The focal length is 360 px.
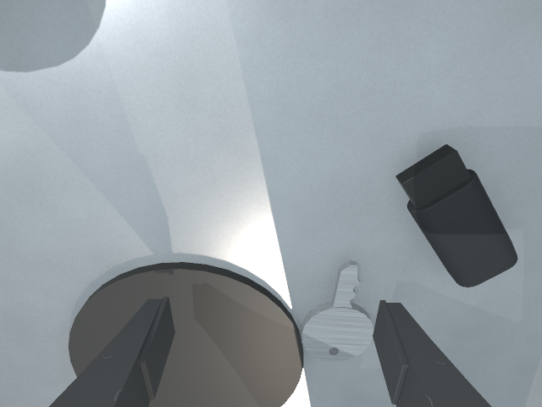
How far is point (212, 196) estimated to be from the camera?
0.376ft

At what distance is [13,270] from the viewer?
126 millimetres

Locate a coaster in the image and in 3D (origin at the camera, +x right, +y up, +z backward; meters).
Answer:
(212, 338), at (-0.022, -0.051, -0.136)

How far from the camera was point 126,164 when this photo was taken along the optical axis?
4.31 inches

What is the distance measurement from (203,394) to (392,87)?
0.14m

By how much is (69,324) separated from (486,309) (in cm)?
16.0

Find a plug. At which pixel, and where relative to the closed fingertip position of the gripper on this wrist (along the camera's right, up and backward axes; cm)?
(457, 218), offset (5.5, 3.1, 0.5)

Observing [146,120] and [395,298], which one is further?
[395,298]

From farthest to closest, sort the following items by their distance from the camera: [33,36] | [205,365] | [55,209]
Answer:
[205,365]
[55,209]
[33,36]

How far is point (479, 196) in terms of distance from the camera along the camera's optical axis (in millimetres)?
104

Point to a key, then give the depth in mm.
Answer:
[338,322], 134 mm

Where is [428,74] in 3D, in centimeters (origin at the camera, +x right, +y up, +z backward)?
(4.4, 3.6, -9.9)

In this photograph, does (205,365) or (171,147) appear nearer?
(171,147)

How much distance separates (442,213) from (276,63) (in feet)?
0.21

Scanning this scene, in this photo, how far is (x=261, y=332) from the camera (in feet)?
0.44

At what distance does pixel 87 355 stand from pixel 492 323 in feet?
0.52

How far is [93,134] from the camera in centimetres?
10.5

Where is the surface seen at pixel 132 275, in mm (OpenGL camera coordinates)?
(-48, -25, -123)

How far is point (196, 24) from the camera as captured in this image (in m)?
0.09

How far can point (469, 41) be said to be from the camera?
96 mm
